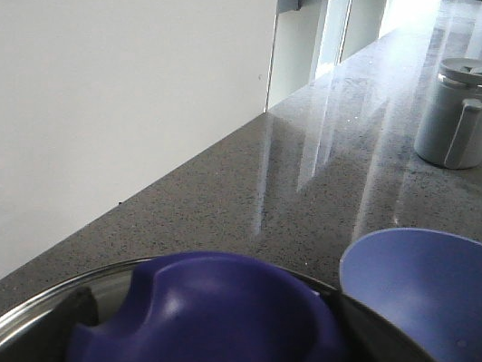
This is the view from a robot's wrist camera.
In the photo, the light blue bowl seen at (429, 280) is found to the right of the gripper.
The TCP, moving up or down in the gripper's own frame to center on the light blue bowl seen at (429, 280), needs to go 124 mm down.
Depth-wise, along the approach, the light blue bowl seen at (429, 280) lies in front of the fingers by 222 mm.
